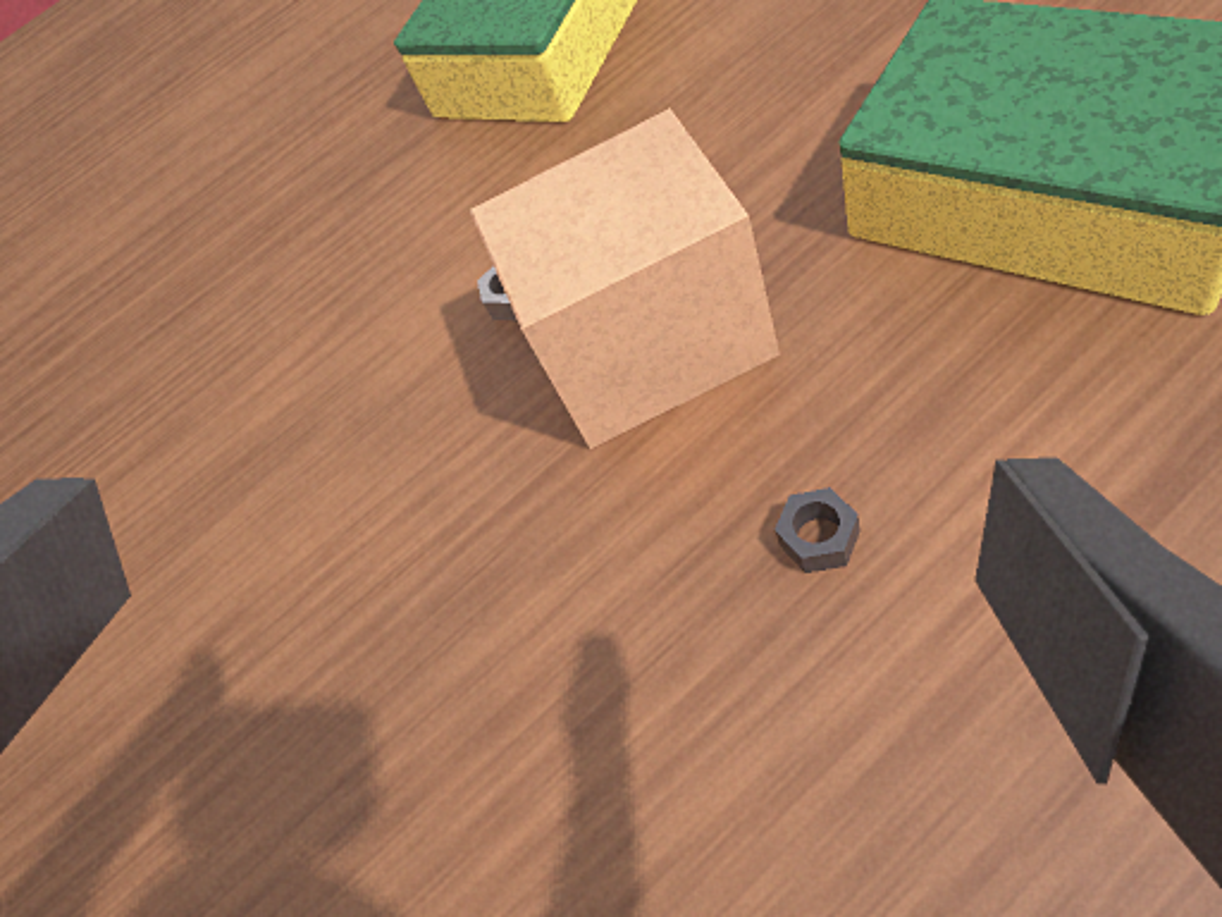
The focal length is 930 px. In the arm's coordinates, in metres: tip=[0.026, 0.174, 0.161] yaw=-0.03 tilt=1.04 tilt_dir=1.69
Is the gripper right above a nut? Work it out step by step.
Nut: at (815, 509)
Going straight down, the gripper lands at: (755, 809)
Error right in the picture ≈ 0.024 m
Error up in the picture ≈ 0.076 m
Picture right, in the arm's axes = (cos(yaw), sin(yaw)) = (cos(-0.03), sin(-0.03)) = (1.000, -0.030)
Picture up, in the arm's axes = (-sin(yaw), cos(yaw)) = (0.030, 1.000)
Move = error right · picture right + error up · picture up = 0.024 · (1.000, -0.030) + 0.076 · (0.030, 1.000) = (0.026, 0.075) m
Goal = tip + move = (0.026, 0.174) + (0.026, 0.075) = (0.052, 0.249) m
Distance to move = √(0.026² + 0.075²) = 0.079 m
Lined up (within 0.02 m)? 0.079 ≥ 0.02, so no
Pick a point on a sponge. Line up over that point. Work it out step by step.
Sponge: at (1048, 149)
Going straight down, the gripper lands at: (755, 809)
Error right in the picture ≈ 0.100 m
Error up in the picture ≈ 0.157 m
Picture right, in the arm's axes = (cos(yaw), sin(yaw)) = (cos(-0.03), sin(-0.03)) = (1.000, -0.030)
Picture up, in the arm's axes = (-sin(yaw), cos(yaw)) = (0.030, 1.000)
Move = error right · picture right + error up · picture up = 0.100 · (1.000, -0.030) + 0.157 · (0.030, 1.000) = (0.105, 0.154) m
Goal = tip + move = (0.026, 0.174) + (0.105, 0.154) = (0.131, 0.328) m
Distance to move = √(0.105² + 0.154²) = 0.186 m
Already lined up (within 0.02 m)? 0.186 ≥ 0.02, so no
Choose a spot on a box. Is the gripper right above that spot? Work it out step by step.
Box: at (631, 275)
Going straight down, the gripper lands at: (755, 809)
Error right in the picture ≈ -0.013 m
Error up in the picture ≈ 0.123 m
Picture right, in the arm's axes = (cos(yaw), sin(yaw)) = (cos(-0.03), sin(-0.03)) = (1.000, -0.030)
Picture up, in the arm's axes = (-sin(yaw), cos(yaw)) = (0.030, 1.000)
Move = error right · picture right + error up · picture up = -0.013 · (1.000, -0.030) + 0.123 · (0.030, 1.000) = (-0.009, 0.123) m
Goal = tip + move = (0.026, 0.174) + (-0.009, 0.123) = (0.017, 0.297) m
Distance to move = √((-0.009)² + 0.123²) = 0.123 m
Lined up (within 0.02 m)? 0.123 ≥ 0.02, so no
